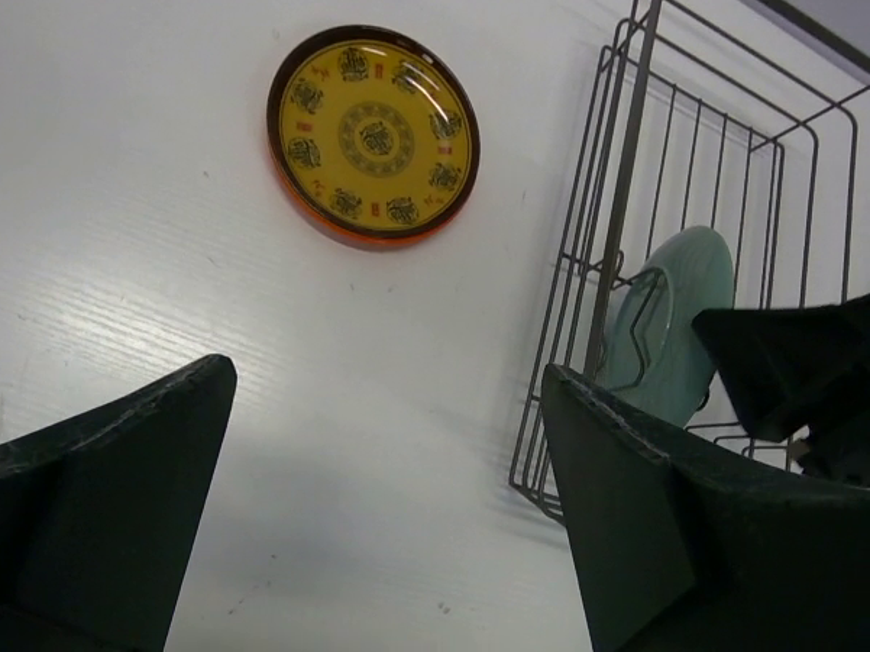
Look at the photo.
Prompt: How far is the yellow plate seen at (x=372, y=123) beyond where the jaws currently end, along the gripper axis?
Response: 26.7 cm from the fingertips.

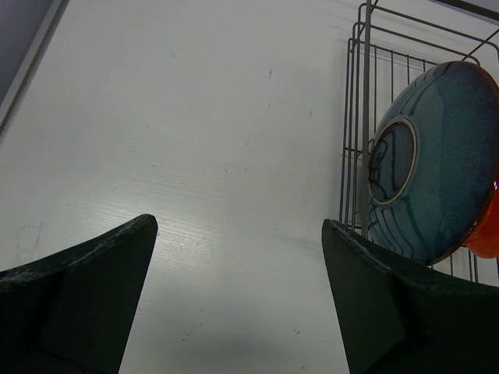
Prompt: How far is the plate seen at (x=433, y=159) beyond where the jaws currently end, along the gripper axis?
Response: 11.0 cm from the fingertips.

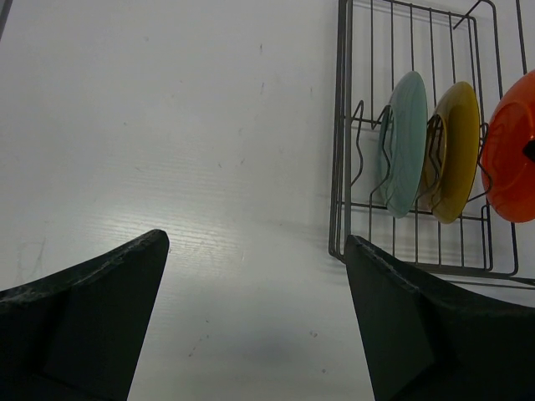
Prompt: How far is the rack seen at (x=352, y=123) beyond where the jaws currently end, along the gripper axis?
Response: 26.6 cm from the fingertips.

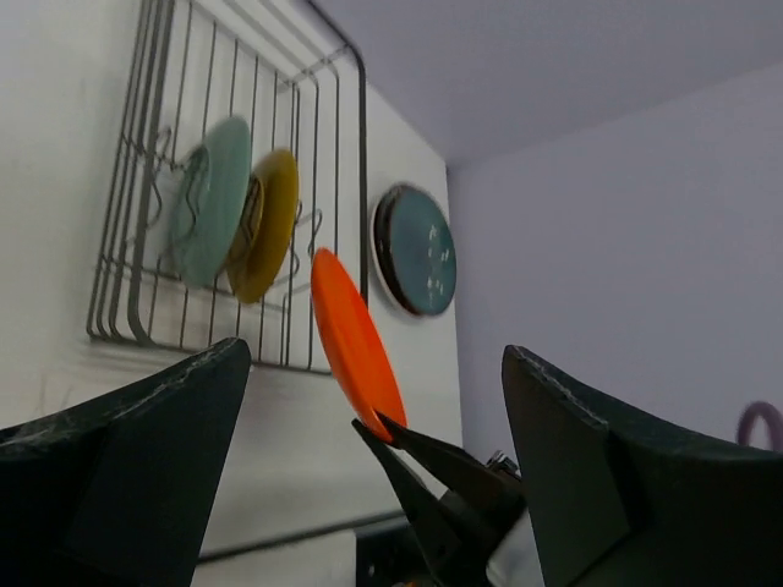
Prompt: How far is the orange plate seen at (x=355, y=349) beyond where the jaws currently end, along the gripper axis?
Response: 9.0 cm from the fingertips.

